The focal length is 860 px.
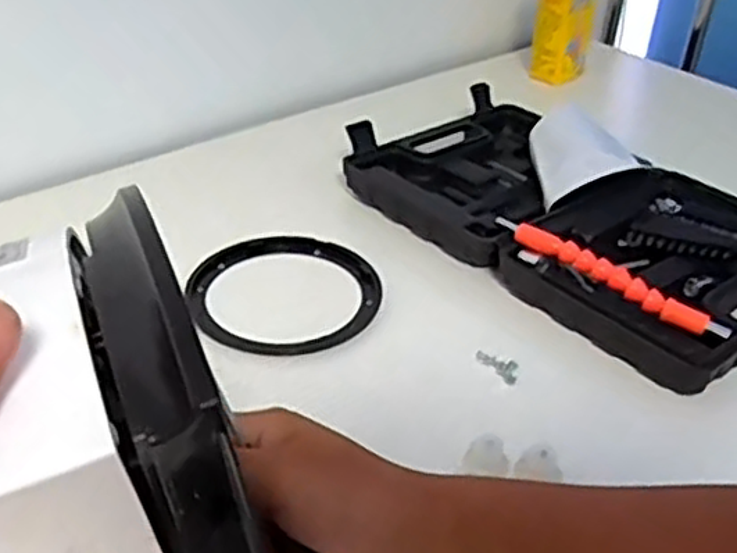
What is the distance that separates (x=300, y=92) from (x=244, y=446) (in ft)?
2.998

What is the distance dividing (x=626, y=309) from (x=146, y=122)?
0.833m

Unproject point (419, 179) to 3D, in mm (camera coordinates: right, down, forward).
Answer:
(43, -82, 730)

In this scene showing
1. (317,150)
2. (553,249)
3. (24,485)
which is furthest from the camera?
(317,150)

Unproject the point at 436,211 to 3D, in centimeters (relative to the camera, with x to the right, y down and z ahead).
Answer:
(5.4, -5.1, 68.0)

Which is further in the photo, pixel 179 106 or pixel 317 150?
pixel 179 106

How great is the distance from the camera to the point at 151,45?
1125mm

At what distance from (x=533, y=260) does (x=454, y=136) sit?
0.790 feet

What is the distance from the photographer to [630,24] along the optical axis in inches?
59.28

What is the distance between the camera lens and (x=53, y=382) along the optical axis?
0.188 metres

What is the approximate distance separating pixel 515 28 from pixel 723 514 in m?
0.801

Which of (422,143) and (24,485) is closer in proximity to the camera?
(24,485)

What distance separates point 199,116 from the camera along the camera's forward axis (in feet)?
4.031

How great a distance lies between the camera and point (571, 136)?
0.702m

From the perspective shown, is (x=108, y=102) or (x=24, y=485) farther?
(x=108, y=102)

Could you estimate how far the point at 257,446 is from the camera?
1.205ft

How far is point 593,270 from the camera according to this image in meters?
0.583

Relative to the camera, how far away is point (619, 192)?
0.682 m

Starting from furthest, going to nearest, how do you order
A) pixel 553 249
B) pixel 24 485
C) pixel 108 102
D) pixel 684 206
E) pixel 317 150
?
pixel 108 102
pixel 317 150
pixel 684 206
pixel 553 249
pixel 24 485

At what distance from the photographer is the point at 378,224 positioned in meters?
0.702

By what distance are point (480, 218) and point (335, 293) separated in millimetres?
130

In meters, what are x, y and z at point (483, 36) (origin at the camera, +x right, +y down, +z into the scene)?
(0.144, -0.300, 1.080)

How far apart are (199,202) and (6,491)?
23.00 inches
